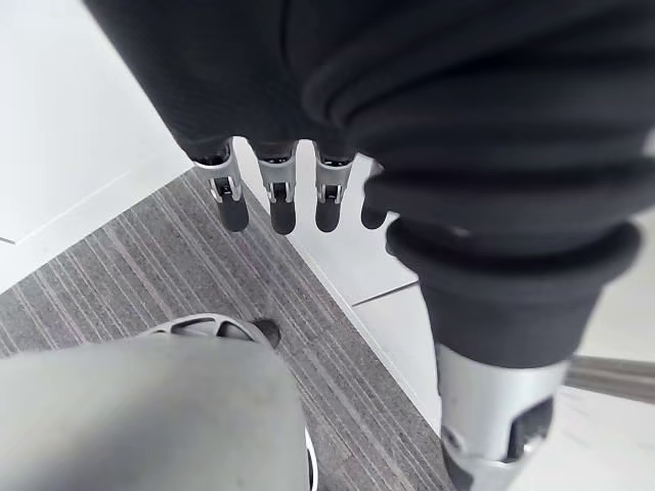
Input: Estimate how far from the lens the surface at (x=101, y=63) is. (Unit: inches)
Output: 13 in from the camera.
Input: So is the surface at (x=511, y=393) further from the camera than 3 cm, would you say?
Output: yes
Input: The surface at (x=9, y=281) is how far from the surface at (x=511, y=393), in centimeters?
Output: I'd say 80 cm.
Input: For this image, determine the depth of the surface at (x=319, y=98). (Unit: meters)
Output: Close to 0.06 m.
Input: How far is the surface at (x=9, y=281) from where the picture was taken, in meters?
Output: I'd say 0.55 m.
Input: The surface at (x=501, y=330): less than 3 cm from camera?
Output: no
